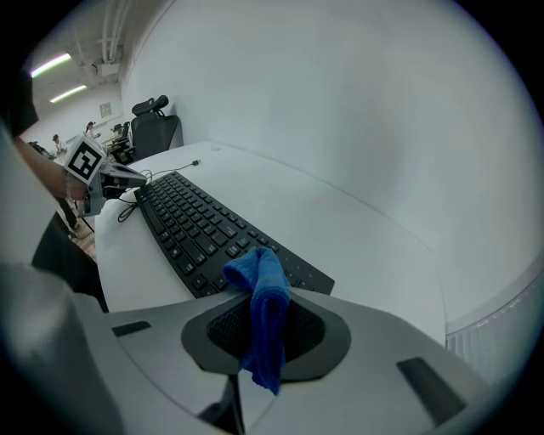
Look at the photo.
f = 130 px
What is the depth value of the point at (189, 127)? Measure in millimetres. Digits only.
658
How much distance separates the camera from the point at (166, 234)? Measure in millimetres. Digits only.
169
Depth to the point at (368, 234), please. Measure in millimetres. Digits only.
269
When you look at this picture and think about how far things are from the camera, which would you say is nearer, the point at (258, 194) or the point at (335, 163)?
point at (258, 194)
